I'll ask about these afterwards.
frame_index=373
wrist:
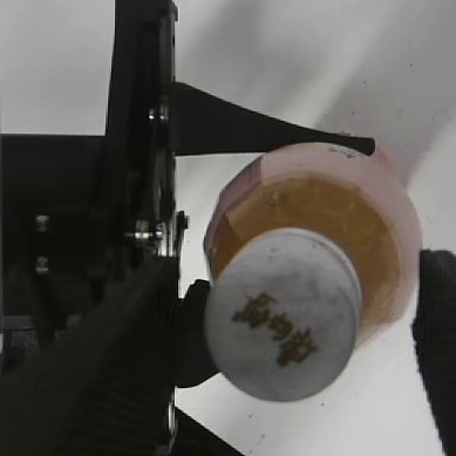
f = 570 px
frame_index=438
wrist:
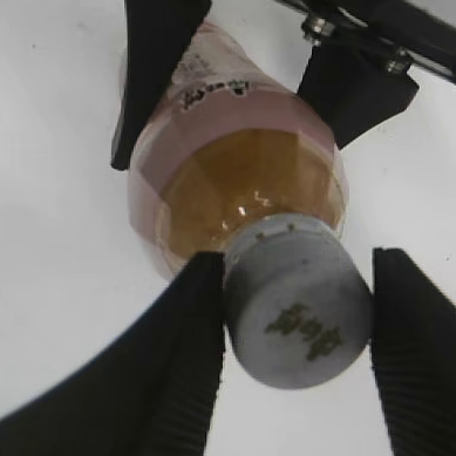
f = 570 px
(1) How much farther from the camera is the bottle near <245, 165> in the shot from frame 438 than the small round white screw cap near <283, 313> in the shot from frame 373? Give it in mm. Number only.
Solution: 28
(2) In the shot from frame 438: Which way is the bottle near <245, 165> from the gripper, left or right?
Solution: left
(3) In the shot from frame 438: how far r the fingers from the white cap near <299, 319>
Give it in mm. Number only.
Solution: 15
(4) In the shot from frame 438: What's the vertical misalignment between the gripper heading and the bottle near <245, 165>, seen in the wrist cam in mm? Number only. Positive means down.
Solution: -21
